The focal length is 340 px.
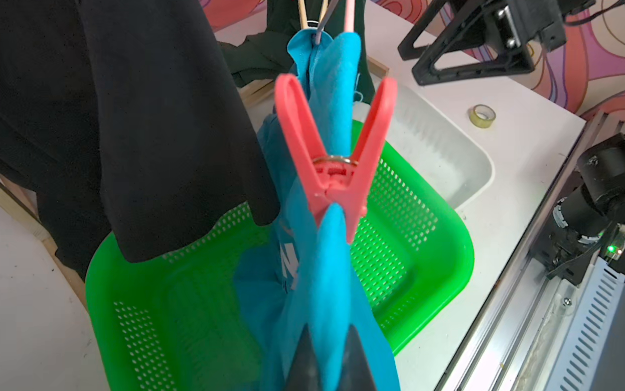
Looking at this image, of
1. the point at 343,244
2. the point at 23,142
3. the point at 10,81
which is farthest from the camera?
the point at 23,142

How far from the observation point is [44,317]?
1.385 ft

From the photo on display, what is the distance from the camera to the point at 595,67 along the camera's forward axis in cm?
62.0

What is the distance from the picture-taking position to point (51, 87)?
0.280 metres

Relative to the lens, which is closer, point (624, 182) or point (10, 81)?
point (10, 81)

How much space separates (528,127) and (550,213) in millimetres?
182

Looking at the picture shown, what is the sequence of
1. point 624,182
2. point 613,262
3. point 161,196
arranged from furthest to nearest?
1. point 613,262
2. point 624,182
3. point 161,196

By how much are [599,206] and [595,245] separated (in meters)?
0.089

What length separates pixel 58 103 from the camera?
0.985 feet

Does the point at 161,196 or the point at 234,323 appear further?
the point at 234,323

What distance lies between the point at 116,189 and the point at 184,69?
103mm

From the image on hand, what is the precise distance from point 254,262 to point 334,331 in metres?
0.378

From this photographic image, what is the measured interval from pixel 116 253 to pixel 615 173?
1.923ft

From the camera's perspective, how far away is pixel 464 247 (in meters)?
0.382

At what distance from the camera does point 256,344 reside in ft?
1.345

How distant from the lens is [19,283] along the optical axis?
0.440 metres

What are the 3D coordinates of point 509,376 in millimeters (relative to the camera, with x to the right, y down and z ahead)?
(232, 196, 414)

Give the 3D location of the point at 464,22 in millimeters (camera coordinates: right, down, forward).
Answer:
(113, -120, 232)

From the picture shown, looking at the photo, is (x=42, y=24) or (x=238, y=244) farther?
(x=238, y=244)

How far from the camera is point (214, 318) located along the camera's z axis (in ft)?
1.391

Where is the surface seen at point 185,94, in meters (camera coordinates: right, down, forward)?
(-0.074, -0.056, 0.192)

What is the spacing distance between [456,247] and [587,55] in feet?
1.766

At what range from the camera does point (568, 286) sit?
468 mm
